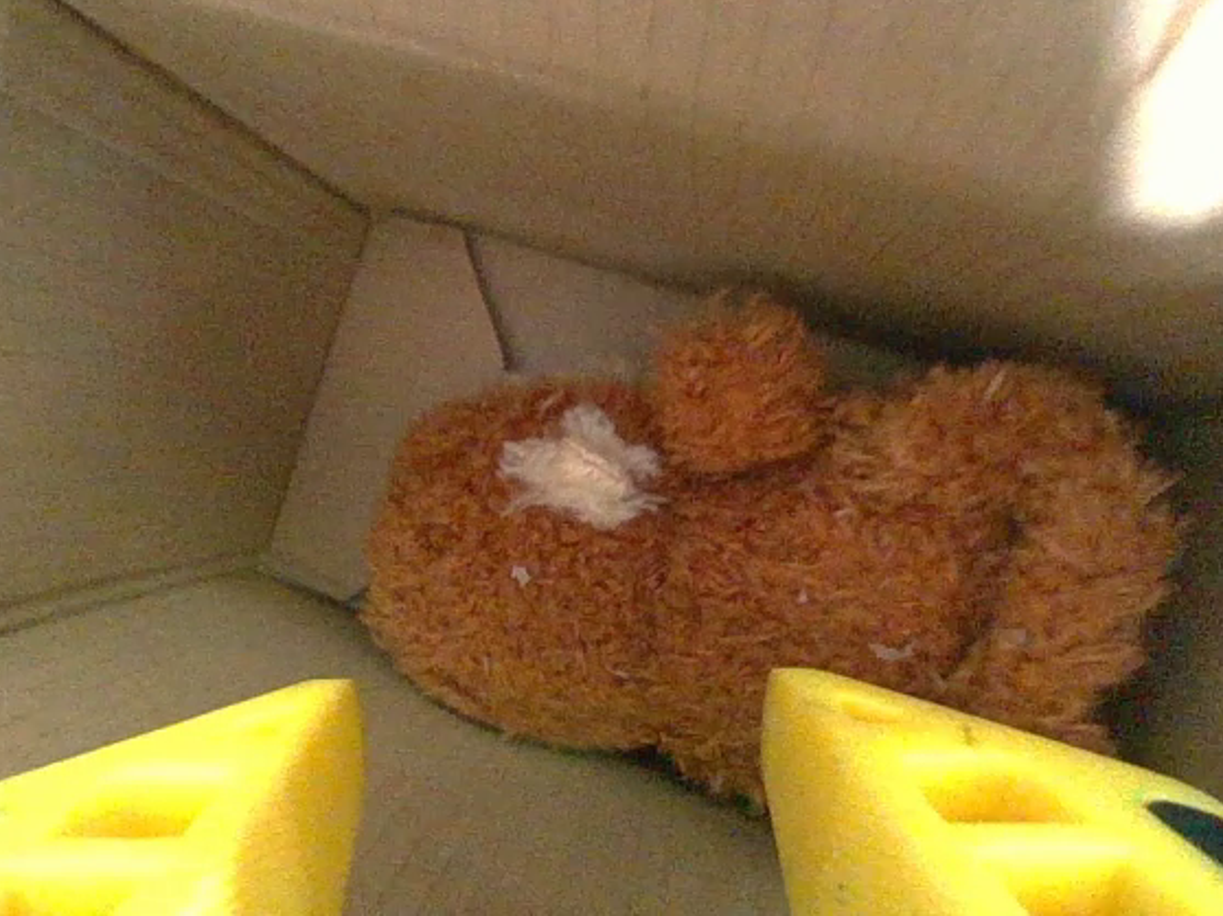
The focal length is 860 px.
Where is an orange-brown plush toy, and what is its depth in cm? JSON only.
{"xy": [728, 544], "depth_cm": 17.6}
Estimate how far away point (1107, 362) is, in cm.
17.0
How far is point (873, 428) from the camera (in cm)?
16.4
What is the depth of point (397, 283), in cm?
27.1
